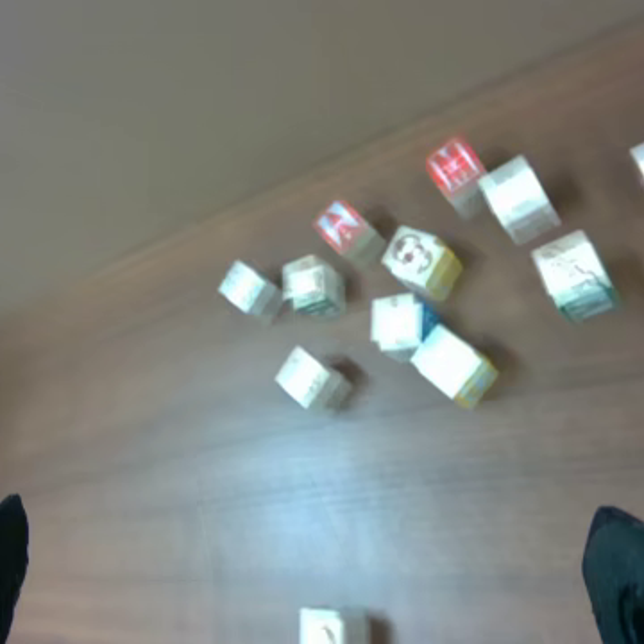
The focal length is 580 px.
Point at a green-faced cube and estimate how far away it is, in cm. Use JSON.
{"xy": [313, 279], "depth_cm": 42.6}
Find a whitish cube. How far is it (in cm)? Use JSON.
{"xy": [580, 287], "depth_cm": 31.1}
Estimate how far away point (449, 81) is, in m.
0.427
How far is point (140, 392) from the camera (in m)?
0.556
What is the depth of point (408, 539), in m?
0.352
